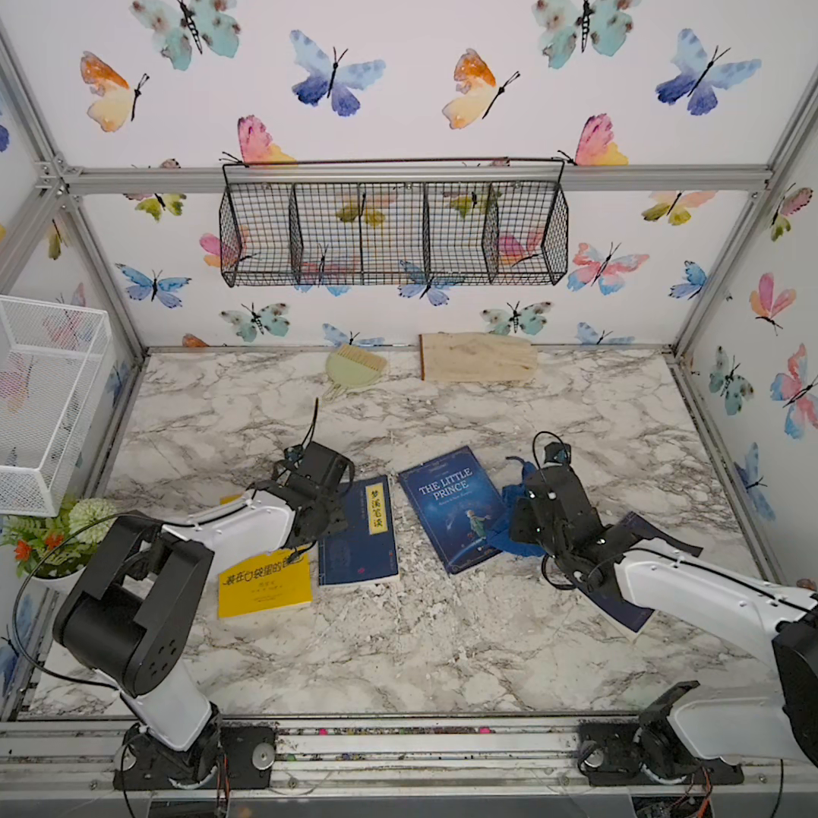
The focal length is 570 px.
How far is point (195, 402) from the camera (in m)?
1.151
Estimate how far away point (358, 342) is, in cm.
126.9
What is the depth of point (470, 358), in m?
1.205
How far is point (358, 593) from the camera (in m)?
0.898
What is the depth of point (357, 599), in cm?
89.3
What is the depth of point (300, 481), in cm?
75.3
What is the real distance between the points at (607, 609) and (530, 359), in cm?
52.9
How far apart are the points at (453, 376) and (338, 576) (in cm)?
48.1
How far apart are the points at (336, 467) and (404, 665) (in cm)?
31.5
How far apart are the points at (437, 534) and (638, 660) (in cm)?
34.4
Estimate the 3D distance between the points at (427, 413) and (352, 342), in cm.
26.4
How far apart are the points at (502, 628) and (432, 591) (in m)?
0.117
